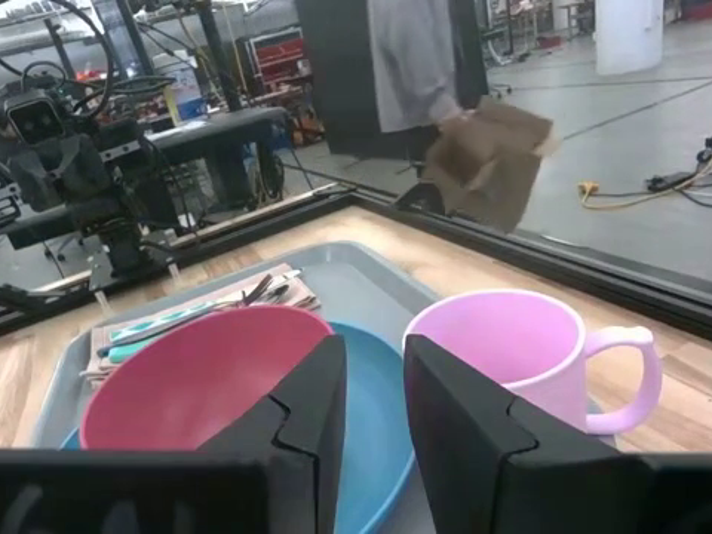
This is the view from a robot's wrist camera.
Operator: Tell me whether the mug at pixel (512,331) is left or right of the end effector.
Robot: right
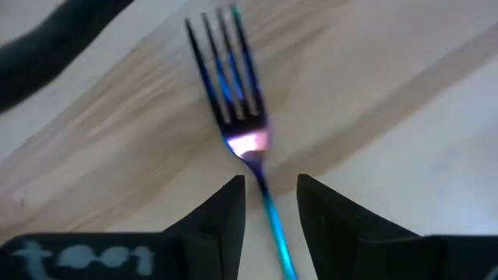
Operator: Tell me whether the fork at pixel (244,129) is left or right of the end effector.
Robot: left
